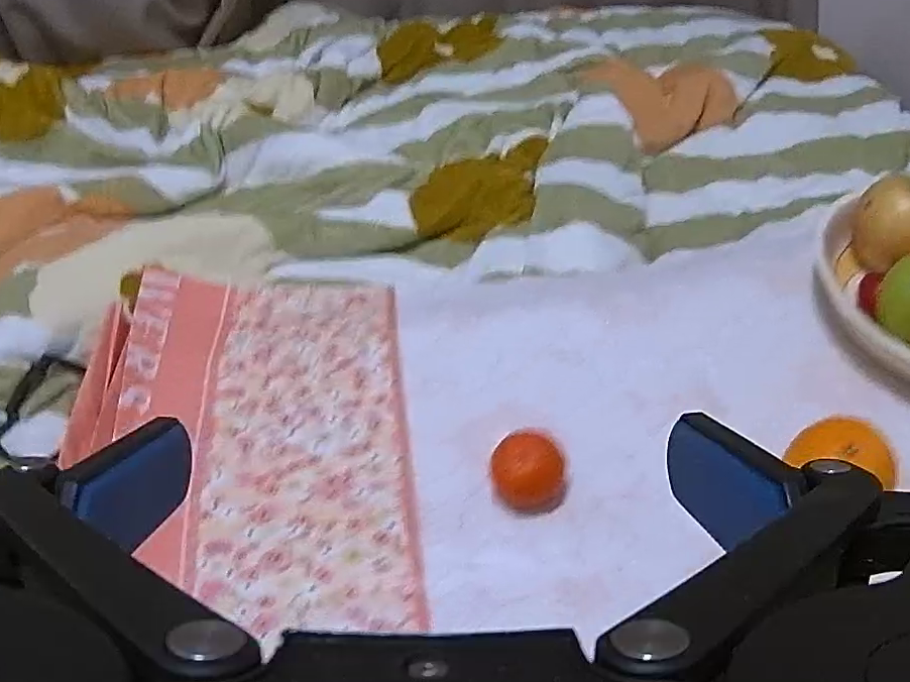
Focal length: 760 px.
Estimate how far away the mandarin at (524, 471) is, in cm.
35.6
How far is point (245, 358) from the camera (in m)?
0.45
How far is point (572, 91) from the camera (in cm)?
104.2
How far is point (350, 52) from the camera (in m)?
1.20
